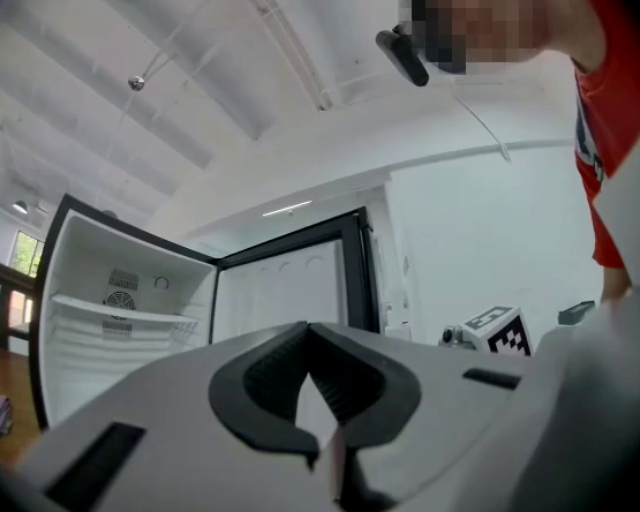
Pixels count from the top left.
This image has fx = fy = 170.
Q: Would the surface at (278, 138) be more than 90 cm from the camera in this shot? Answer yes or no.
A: Yes
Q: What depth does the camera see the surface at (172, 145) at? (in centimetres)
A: About 219.6 cm
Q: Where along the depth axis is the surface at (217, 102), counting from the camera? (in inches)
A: About 64.1 in
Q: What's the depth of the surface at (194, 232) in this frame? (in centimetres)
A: About 257.6 cm
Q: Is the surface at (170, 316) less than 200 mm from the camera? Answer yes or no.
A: No
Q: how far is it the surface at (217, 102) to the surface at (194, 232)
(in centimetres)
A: About 212.0 cm
